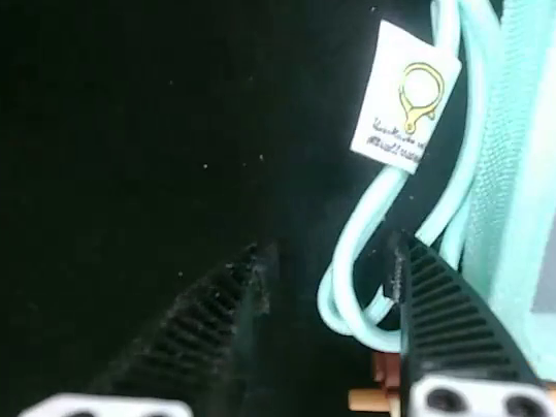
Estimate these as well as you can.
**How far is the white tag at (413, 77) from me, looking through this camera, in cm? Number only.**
9.9

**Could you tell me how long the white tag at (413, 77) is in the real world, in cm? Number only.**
2.6

